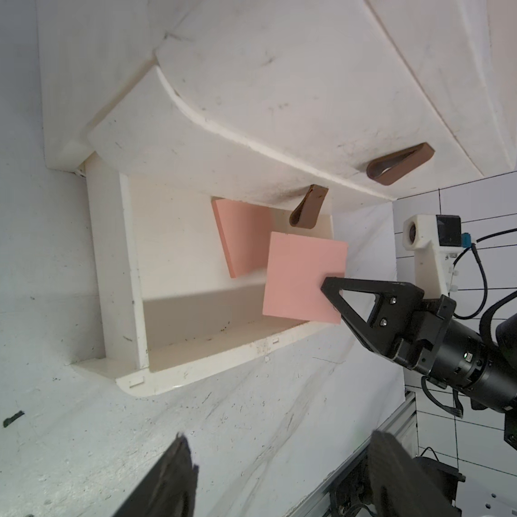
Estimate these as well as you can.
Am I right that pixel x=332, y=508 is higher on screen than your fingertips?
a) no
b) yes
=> a) no
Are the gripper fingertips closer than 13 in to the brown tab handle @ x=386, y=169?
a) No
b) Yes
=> b) Yes
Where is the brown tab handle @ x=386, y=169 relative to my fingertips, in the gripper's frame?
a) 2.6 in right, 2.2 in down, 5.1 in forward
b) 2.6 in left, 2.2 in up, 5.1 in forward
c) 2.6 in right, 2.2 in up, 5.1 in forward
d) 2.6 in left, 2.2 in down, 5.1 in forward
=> c) 2.6 in right, 2.2 in up, 5.1 in forward
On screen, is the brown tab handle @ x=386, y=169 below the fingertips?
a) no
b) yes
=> a) no
